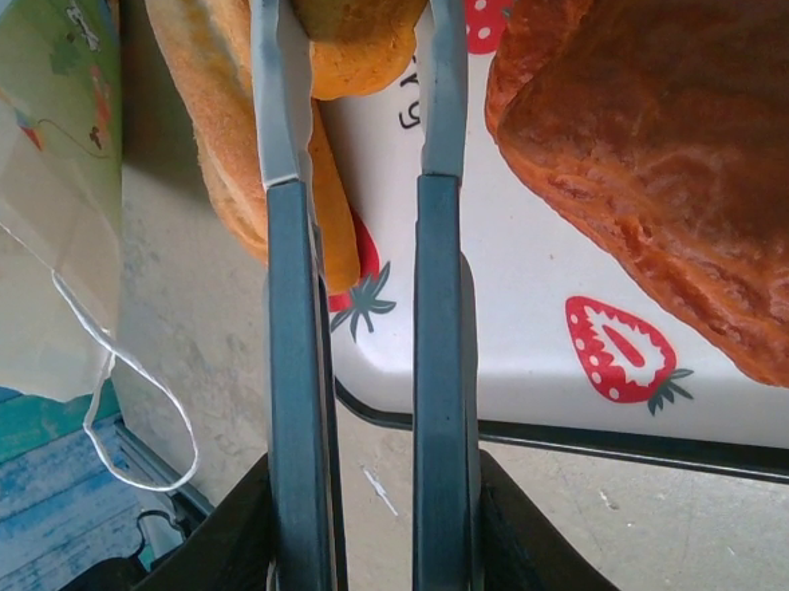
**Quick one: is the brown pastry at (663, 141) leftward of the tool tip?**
No.

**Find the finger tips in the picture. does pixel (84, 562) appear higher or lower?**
Lower.

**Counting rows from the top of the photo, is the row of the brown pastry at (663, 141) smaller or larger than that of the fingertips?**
Smaller.

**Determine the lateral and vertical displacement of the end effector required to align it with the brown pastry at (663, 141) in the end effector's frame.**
Right 2.2 in / up 2.1 in.

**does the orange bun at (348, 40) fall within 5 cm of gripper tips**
No.

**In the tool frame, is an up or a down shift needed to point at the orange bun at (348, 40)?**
Up.

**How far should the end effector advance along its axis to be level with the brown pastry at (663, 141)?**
1.5 in.

